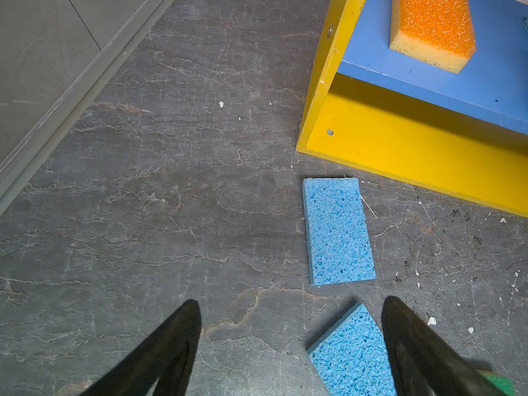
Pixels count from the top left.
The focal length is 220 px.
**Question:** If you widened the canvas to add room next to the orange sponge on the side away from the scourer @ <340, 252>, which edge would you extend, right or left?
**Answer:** Right.

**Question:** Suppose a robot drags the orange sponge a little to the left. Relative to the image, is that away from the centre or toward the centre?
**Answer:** Toward the centre.

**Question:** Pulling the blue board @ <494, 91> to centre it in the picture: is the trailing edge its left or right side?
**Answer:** Right.

